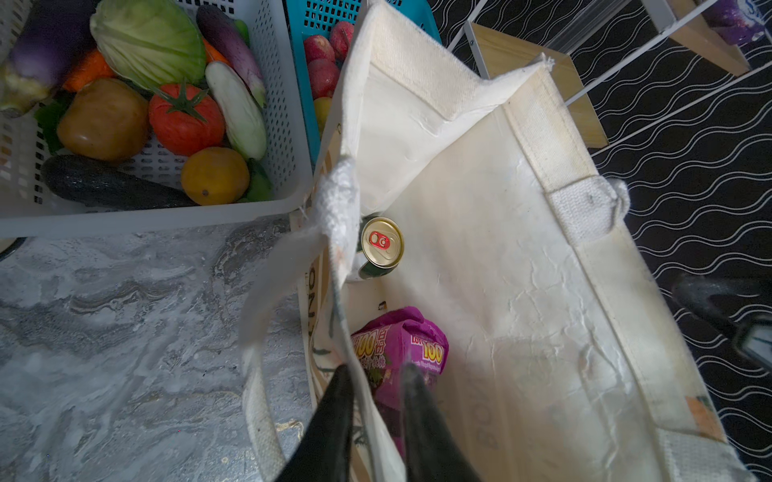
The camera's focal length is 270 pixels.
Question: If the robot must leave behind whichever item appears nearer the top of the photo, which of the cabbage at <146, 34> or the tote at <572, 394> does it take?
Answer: The tote.

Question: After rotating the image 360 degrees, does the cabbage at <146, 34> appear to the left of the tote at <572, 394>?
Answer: Yes.

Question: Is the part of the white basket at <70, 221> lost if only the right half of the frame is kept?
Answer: Yes.

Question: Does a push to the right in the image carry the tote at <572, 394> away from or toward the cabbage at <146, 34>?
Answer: Away from.

